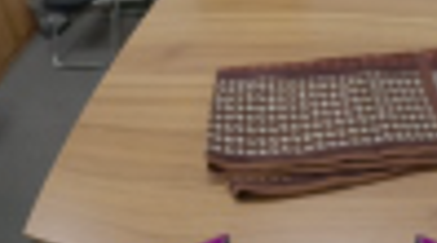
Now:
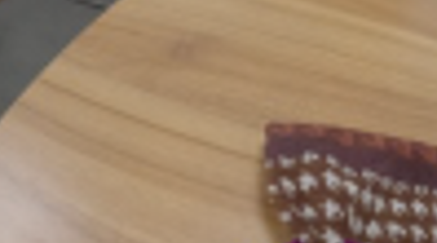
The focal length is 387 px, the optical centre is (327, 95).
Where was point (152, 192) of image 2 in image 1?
[173, 109]
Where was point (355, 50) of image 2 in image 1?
[262, 30]
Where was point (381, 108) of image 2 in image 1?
[277, 52]
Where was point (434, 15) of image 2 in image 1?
out of view
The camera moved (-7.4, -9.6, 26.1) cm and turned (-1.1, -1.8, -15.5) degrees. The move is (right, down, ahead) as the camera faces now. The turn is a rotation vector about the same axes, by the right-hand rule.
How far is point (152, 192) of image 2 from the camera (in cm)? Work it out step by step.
In image 1: (173, 109)
Lens distortion: too large to triangulate
Depth by eye ≈ 19.8 cm
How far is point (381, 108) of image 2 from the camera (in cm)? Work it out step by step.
In image 1: (277, 52)
Lens distortion: small
With the camera's turn undone = (277, 52) rotated by (1.1, 1.8, 15.5) degrees = (303, 35)
Parallax in x = 303 - 381 = -78 px
Pixels from centre = 303 - 327 = -24 px
Depth = (focal length * move right - pixels from centre * move ahead) / parallax = (387 * (-7.4) - (-24) * 26.1) / (-78) = (-2863.8 - (-626.4)) / (-78) = -2237.4 / (-78) = 28.7 cm
